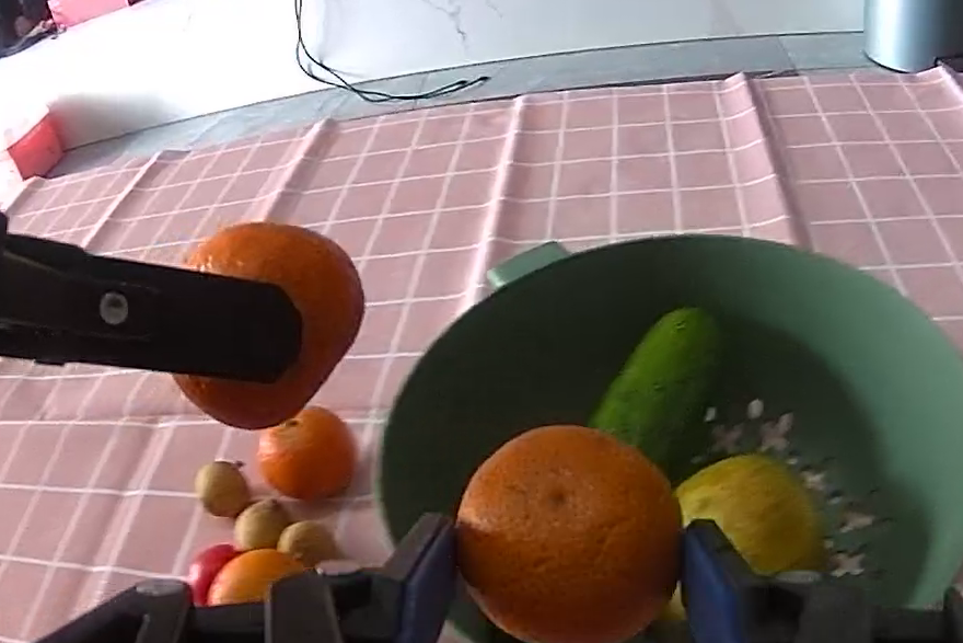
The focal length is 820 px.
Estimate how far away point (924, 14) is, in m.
1.432
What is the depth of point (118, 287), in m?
0.112
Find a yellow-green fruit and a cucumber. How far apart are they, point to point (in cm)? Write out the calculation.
Yellow-green fruit: at (750, 495), depth ≈ 25.0 cm
Cucumber: at (659, 397), depth ≈ 29.2 cm
Gap in the image plane ≈ 3.8 cm
Depth gap = 29.2 − 25.0 = 4.2 cm
Total distance = √(gap in the image plane² + depth gap²) = √(3.8² + 4.2²) = 5.7 cm
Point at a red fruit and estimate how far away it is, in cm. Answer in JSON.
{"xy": [209, 560], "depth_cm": 30.7}
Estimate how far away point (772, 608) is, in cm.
9.7
